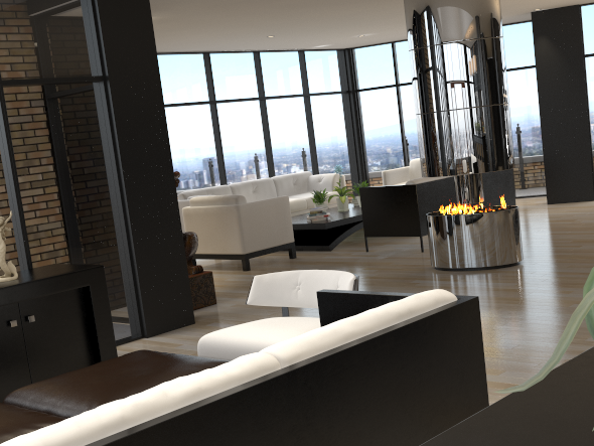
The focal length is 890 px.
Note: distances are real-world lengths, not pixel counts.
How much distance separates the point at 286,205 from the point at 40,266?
169 inches

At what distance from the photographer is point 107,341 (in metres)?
5.92

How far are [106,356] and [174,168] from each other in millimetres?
6648

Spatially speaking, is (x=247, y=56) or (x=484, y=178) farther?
(x=247, y=56)

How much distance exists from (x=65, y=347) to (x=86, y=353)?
0.52 feet

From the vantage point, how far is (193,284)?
7.92 m

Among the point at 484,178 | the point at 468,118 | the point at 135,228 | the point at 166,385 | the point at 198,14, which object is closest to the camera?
the point at 166,385

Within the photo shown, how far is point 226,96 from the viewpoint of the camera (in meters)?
13.0

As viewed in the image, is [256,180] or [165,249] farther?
[256,180]

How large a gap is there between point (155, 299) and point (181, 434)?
15.7 ft

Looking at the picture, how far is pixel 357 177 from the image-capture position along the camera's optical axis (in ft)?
49.3

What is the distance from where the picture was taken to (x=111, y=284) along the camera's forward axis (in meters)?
6.88

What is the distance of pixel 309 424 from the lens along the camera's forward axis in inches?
106

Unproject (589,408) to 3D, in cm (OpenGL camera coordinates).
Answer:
(36, -23, -107)

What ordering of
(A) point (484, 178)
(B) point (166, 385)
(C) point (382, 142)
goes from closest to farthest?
(B) point (166, 385) < (A) point (484, 178) < (C) point (382, 142)

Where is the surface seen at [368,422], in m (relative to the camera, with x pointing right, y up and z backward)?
(0.24, -0.66, -2.90)

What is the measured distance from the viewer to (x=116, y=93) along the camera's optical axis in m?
6.83

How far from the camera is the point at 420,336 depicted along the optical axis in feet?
10.2

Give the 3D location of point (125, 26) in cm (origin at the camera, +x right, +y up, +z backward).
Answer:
(-131, 150, -691)

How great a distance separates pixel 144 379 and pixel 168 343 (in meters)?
2.89

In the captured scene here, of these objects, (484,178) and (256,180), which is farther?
(256,180)

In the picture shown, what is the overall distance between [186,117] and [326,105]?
9.63ft

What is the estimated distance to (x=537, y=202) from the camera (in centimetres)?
1320
